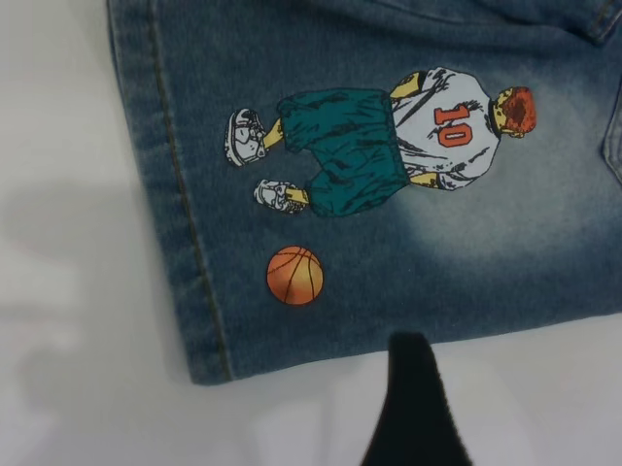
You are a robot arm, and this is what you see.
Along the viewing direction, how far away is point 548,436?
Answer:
Depth: 28.2 centimeters.
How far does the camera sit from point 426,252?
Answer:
Around 27.2 centimeters.
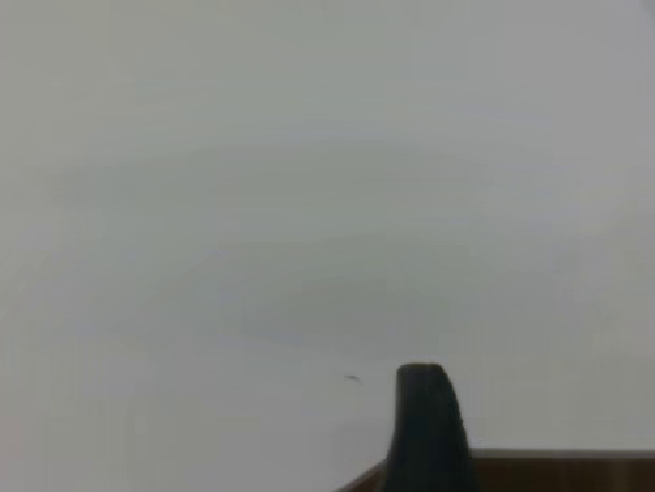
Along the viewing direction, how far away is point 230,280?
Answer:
Depth: 38.7 centimeters.
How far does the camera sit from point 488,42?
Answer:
Around 46.0 centimeters.
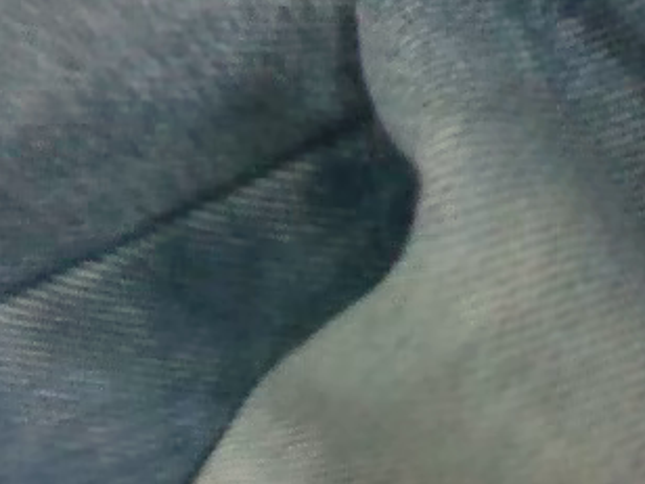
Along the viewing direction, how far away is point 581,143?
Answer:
Depth: 11.9 centimeters.
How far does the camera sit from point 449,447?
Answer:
Around 12.3 centimeters.
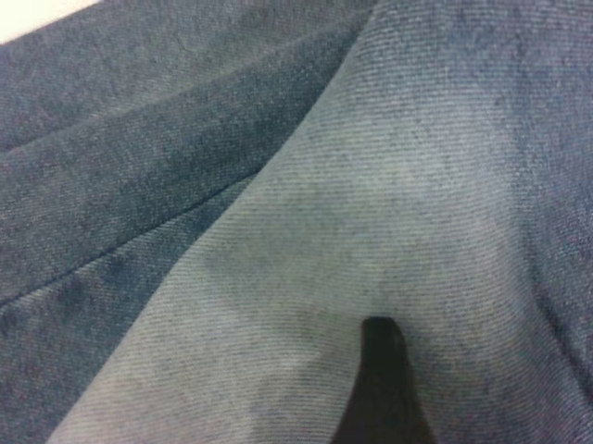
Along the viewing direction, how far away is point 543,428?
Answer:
Depth: 11.9 centimeters.
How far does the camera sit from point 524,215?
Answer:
Around 12.3 centimeters.
